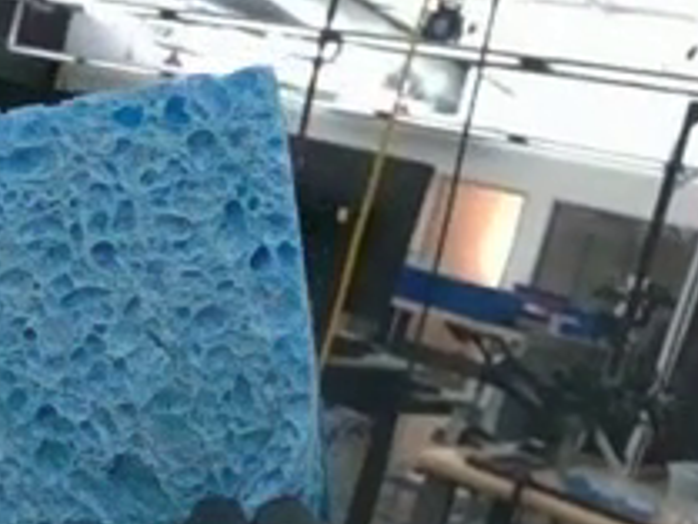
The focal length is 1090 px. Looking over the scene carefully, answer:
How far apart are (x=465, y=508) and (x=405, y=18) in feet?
8.94

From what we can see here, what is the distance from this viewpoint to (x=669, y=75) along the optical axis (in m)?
4.72

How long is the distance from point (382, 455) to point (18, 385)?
9.731 ft

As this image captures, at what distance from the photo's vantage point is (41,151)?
11.6 cm

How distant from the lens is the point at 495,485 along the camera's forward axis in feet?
8.46

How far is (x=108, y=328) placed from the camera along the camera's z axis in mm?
113

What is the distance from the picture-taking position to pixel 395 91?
497.0 centimetres

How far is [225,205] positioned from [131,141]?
12 millimetres

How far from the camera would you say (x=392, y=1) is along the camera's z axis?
195.82 inches

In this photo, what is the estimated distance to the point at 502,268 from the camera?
4.51 metres

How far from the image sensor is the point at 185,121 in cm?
11.7

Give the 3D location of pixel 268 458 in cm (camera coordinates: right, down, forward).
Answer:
(-0.8, 2.0, 11.1)

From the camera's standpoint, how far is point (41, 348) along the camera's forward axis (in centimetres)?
11.1

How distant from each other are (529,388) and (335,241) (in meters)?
0.72

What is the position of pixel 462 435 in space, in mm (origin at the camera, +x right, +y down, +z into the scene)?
(293, 471, 2976)

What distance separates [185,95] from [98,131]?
0.01 meters

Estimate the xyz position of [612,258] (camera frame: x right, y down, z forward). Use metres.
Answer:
(0.983, 0.000, 4.419)

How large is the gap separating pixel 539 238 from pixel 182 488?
443.7 centimetres
